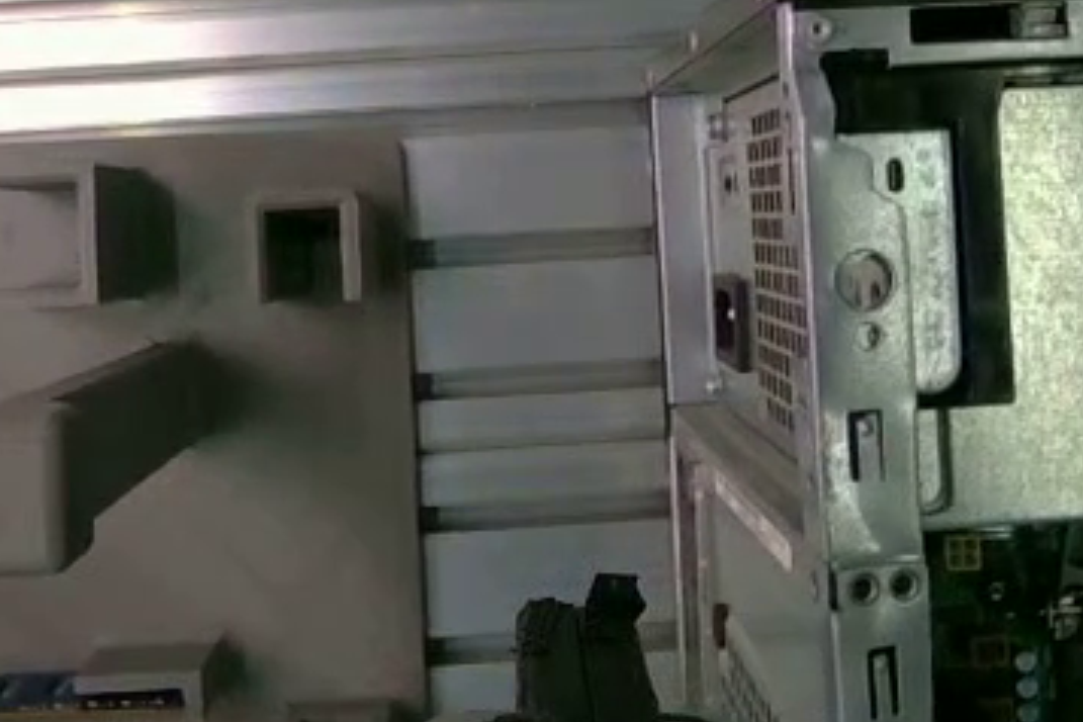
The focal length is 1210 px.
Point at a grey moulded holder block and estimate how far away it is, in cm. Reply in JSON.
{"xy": [92, 229], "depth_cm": 31.9}
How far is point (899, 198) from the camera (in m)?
0.196
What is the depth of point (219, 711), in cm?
35.2
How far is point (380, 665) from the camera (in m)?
0.355
